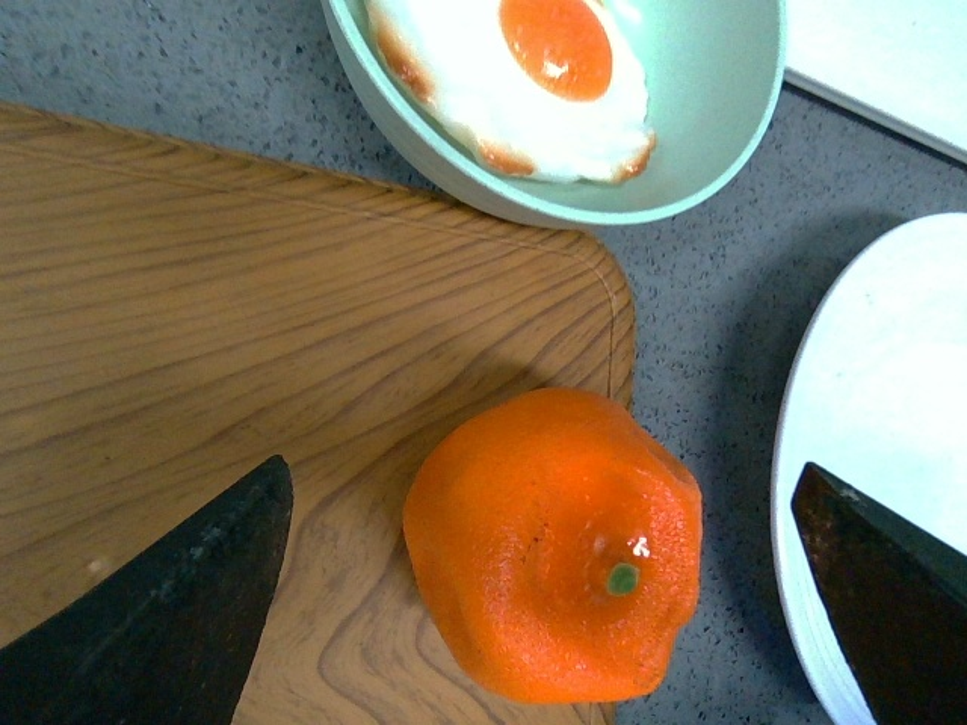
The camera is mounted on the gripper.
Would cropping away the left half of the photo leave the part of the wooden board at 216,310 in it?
no
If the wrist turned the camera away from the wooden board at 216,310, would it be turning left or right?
right
